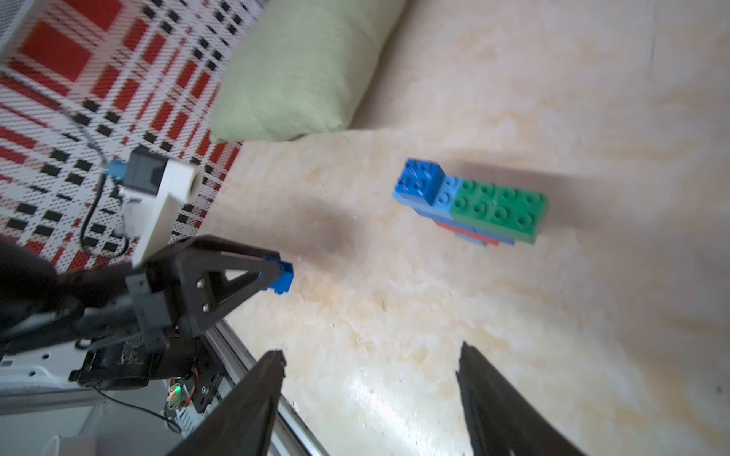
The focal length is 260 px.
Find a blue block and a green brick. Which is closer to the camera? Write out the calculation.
Blue block: at (422, 176), depth ~ 22.2 cm
Green brick: at (508, 211), depth ~ 19.1 cm
Depths: 19.1 < 22.2
Answer: green brick
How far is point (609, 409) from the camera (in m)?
0.182
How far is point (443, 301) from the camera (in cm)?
27.1
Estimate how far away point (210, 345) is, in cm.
45.5
